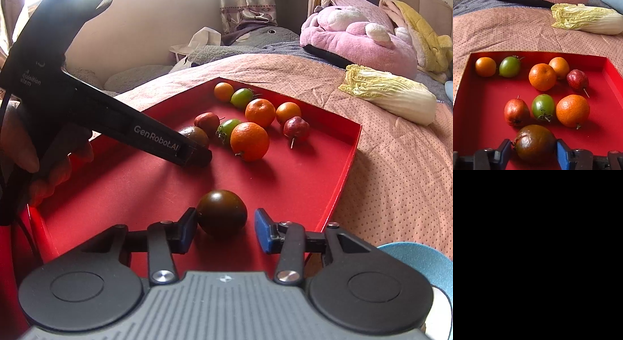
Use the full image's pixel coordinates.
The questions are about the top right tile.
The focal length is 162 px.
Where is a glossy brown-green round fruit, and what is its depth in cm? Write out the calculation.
Pixel: (535, 143)
Edges: (532, 162), (537, 124)
Apparent size = √((537 - 532)² + (162 - 124)²) = 38 px
Actual size ≈ 3.5 cm
Distance from the camera = focal length · actual size / apparent size = 162 · 3.5 / 38 = 14.9 cm
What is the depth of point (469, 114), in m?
0.190
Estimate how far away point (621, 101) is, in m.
0.231
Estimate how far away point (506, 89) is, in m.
0.226
